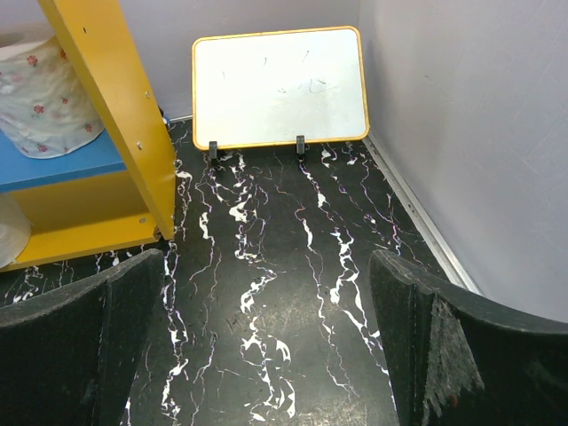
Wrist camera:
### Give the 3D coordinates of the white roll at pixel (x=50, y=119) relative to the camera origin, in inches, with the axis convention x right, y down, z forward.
(-10.0, -4.1, 14.8)

